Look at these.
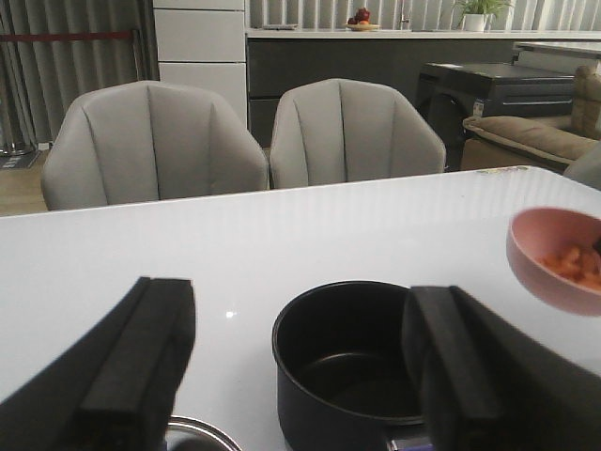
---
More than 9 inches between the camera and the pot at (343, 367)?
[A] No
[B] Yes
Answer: [B]
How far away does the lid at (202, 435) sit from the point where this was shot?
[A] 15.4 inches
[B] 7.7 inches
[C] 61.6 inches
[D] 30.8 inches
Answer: [A]
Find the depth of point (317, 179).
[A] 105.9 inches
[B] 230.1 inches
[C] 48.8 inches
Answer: [C]
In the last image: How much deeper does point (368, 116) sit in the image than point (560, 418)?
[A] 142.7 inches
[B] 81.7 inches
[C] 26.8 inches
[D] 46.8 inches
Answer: [D]
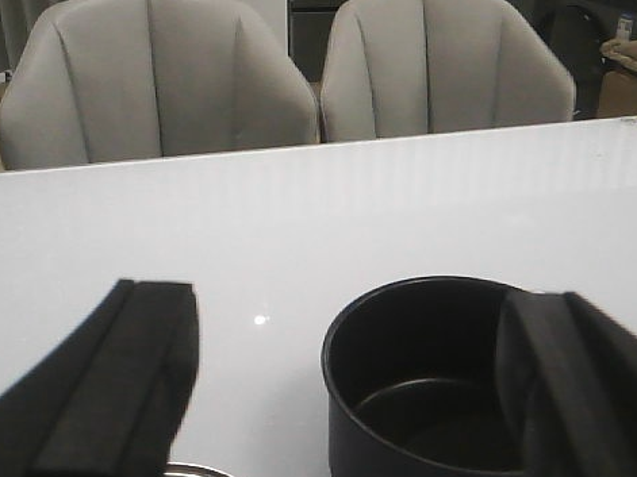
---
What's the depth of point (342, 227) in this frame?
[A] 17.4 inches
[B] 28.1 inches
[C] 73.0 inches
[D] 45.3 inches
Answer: [B]
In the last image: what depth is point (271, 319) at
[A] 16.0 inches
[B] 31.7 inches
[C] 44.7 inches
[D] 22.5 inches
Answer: [D]
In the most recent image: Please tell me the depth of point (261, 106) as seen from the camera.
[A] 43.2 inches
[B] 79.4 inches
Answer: [A]
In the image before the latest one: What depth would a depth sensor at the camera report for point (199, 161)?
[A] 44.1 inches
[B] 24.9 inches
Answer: [A]
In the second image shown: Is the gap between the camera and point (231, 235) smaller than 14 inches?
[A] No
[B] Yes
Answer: [A]
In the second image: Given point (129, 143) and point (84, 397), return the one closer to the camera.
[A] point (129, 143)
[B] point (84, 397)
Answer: [B]
